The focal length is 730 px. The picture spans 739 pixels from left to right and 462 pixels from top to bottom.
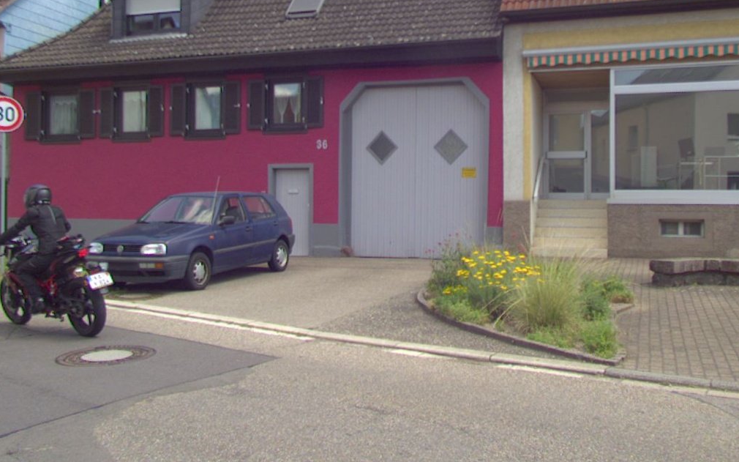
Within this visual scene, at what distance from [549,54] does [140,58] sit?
9.27 metres

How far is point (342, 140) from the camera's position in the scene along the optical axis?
15827 mm

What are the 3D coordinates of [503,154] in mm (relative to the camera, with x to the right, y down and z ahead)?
(2725, -1496, 14644)

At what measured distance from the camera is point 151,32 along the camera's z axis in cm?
1796

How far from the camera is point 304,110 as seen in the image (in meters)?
16.2

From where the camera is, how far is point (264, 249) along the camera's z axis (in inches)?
489

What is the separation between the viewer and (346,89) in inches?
621

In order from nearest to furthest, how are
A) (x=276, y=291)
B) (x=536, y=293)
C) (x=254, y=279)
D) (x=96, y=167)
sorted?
1. (x=536, y=293)
2. (x=276, y=291)
3. (x=254, y=279)
4. (x=96, y=167)

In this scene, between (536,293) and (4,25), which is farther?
(4,25)

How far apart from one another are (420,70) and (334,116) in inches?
84.9

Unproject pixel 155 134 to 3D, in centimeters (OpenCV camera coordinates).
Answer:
(-510, -224, 1741)

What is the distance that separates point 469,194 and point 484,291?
7.23m

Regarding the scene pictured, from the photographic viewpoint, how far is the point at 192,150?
1712cm

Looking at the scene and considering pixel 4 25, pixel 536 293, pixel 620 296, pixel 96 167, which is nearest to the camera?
pixel 536 293

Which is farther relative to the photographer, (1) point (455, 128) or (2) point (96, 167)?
(2) point (96, 167)

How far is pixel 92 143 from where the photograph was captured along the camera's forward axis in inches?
712

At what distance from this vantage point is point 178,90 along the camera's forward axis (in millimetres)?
17115

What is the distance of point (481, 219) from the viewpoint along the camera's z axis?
49.5 feet

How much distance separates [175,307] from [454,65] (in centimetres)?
812

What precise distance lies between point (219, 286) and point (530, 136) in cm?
685

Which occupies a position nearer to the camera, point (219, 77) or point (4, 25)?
point (219, 77)

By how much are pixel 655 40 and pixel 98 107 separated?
509 inches

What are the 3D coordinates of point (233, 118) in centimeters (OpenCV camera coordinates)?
(-312, -250, 1666)
